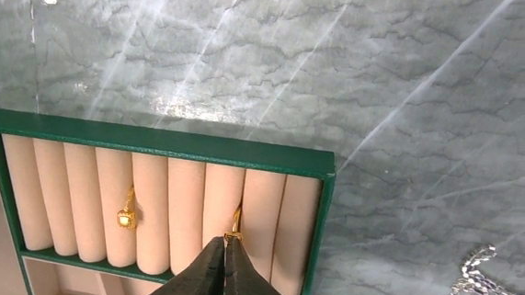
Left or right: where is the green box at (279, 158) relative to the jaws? right
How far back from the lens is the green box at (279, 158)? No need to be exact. about 6 inches
